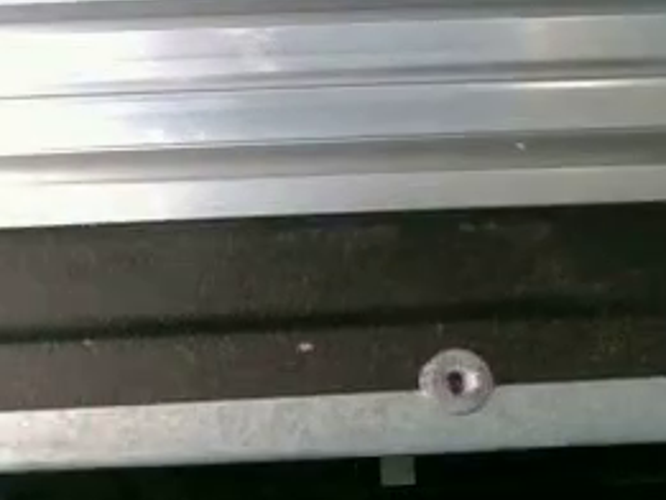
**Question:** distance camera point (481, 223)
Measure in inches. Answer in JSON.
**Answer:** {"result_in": 3.0}

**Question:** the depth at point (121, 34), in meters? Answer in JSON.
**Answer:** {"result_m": 0.270}

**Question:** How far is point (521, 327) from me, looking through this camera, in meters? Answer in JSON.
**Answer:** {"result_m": 0.076}

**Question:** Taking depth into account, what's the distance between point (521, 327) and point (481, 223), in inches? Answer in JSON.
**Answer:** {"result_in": 0.3}

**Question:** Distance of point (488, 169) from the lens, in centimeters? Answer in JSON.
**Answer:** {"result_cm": 26.1}

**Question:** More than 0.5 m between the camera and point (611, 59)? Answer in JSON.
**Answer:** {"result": false}

